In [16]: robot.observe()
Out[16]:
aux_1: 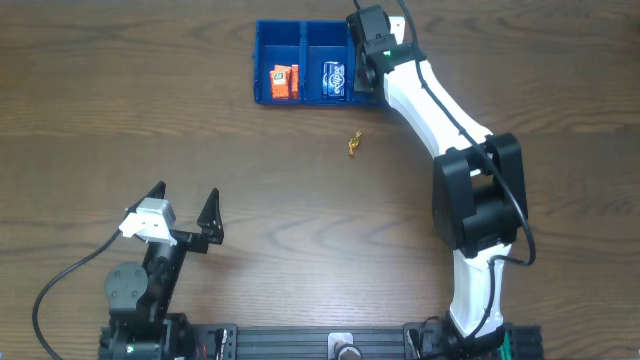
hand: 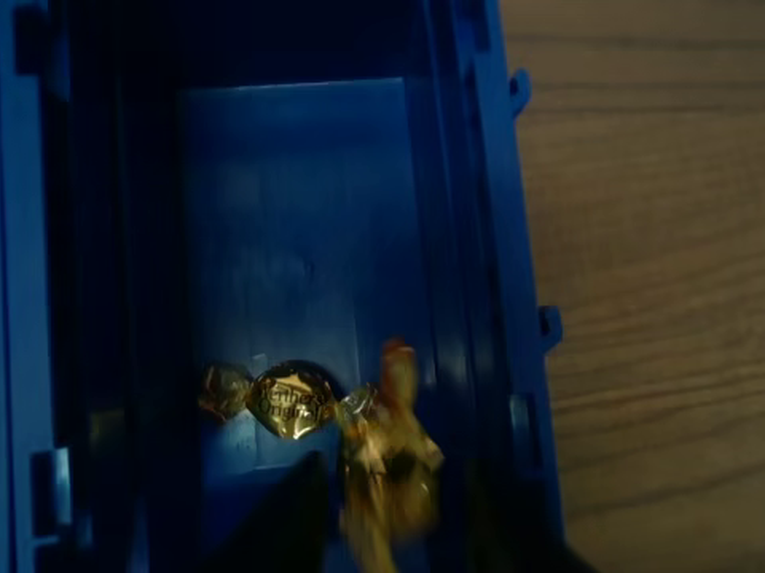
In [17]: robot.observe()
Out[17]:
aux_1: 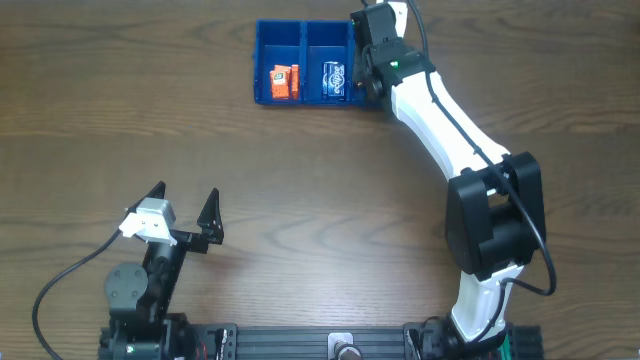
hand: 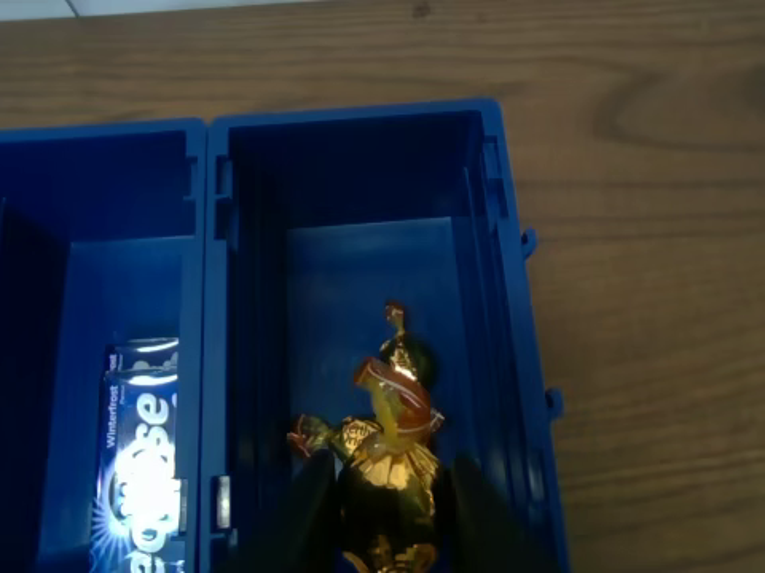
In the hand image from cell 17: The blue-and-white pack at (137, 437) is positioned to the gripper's left.
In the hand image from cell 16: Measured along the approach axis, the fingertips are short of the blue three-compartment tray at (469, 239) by 4.2 centimetres.
